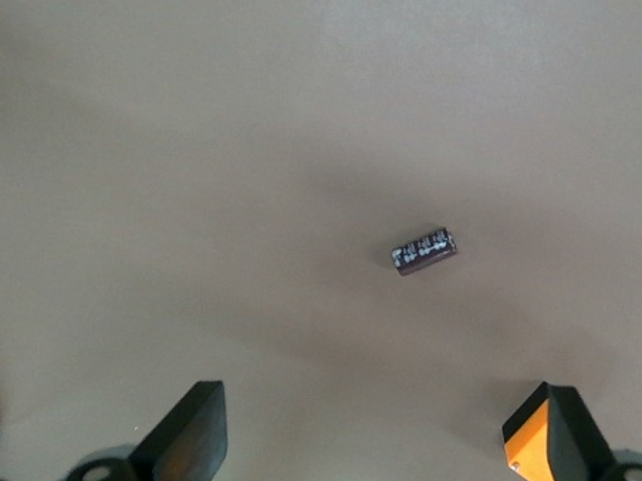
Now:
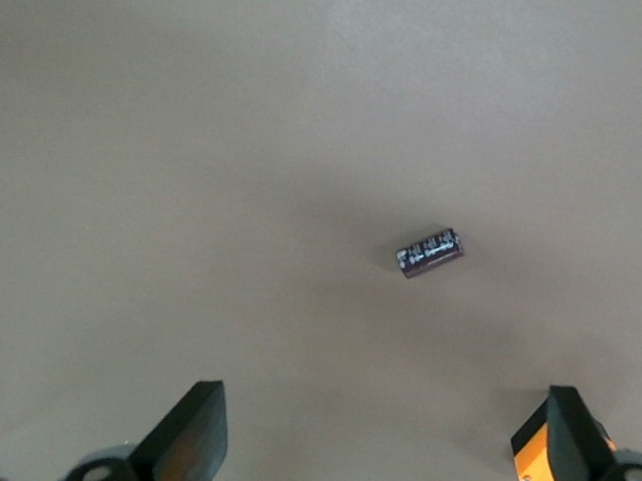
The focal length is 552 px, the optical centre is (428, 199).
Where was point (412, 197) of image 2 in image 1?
[407, 198]
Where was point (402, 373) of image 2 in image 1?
[398, 365]
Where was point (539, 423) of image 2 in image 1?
[529, 412]
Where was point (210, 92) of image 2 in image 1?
[210, 96]
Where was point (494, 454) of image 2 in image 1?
[486, 441]
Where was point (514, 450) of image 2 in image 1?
[505, 437]
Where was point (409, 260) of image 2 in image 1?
[404, 259]
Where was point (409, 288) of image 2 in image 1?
[404, 285]
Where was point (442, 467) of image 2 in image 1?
[437, 453]
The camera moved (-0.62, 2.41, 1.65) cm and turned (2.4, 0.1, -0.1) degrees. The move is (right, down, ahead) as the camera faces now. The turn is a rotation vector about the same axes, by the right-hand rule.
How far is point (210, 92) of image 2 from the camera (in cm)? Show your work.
Match in image 1: (210, 96)
Lens distortion: small
With the camera's turn undone = (210, 96) rotated by (-2.4, -0.1, 0.1) degrees = (211, 119)
Disparity in y = 119 - 92 = 27 px
Pixels from centre = 119 - 199 = -80 px
Depth = (focal length * move down - pixels from centre * move ahead) / disparity = (552 * 2.41 - (-80) * 1.65) / 27 = (1330.32 - (-132)) / 27 = 1462.32 / 27 = 54.2 cm
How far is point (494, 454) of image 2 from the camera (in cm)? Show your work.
Match in image 1: (486, 441)
Lens distortion: small
With the camera's turn undone = (486, 441) rotated by (-2.4, -0.1, 0.1) degrees = (486, 469)
Disparity in y = 469 - 454 = 15 px
Pixels from centre = 469 - 199 = 270 px
Depth = (focal length * move down - pixels from centre * move ahead) / disparity = (552 * 2.41 - 270 * 1.65) / 15 = (1330.32 - 445.5) / 15 = 884.82 / 15 = 59.0 cm
